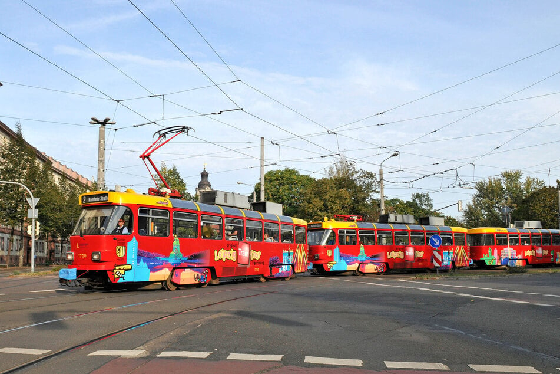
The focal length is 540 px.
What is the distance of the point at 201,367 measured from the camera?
5.80 m

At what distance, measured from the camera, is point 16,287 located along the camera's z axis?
18.1 meters

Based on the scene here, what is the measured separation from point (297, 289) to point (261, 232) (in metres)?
4.96

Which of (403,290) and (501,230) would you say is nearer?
(403,290)

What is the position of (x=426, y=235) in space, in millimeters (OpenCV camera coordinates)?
(9035, 2969, 33156)

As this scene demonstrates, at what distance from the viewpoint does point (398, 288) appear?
57.6 feet

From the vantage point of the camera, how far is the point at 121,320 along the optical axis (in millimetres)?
9203

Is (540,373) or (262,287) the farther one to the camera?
(262,287)

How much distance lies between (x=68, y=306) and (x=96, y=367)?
20.0 feet

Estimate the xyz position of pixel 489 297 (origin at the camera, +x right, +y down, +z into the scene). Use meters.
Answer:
(5.60, 2.95, 14.32)

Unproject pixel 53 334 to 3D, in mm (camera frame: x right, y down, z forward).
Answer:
(-3250, 2120, 7703)

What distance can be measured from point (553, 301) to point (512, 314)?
3299 mm

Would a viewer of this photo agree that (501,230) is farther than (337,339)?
Yes

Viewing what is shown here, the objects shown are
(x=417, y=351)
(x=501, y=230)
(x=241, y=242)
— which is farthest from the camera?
(x=501, y=230)

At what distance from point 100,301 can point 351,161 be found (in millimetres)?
51023

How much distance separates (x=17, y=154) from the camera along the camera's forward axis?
48812 millimetres

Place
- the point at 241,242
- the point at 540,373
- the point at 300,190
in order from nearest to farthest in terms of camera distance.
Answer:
the point at 540,373 < the point at 241,242 < the point at 300,190

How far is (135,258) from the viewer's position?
15258mm

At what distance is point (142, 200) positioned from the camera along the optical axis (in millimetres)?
15648

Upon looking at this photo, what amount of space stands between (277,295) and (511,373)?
931 centimetres

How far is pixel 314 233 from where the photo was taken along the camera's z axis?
27.6m

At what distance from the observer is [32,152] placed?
50406 mm

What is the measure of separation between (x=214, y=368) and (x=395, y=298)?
8974 millimetres
